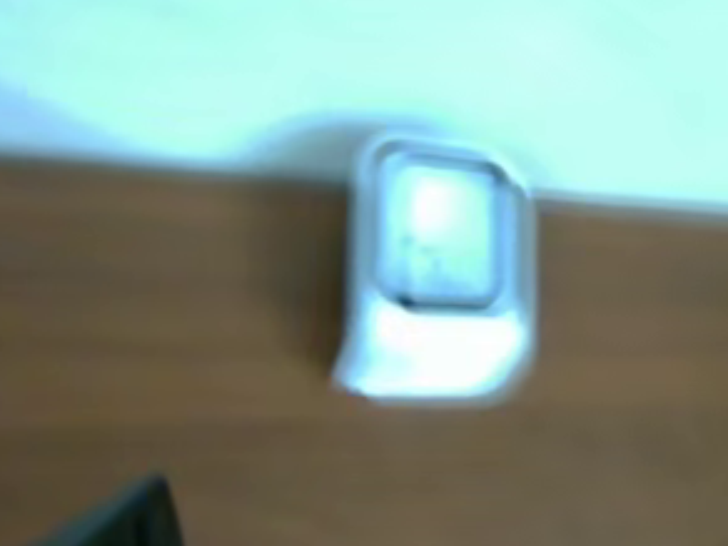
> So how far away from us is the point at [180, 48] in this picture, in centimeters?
43.2 cm.
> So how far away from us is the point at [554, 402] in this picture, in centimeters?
46.4 cm.
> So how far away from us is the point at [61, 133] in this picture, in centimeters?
48.0 cm.
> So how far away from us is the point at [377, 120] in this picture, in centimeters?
49.0 cm.
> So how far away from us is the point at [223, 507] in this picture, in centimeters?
40.0 cm.
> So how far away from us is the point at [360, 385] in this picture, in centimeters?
43.6 cm.
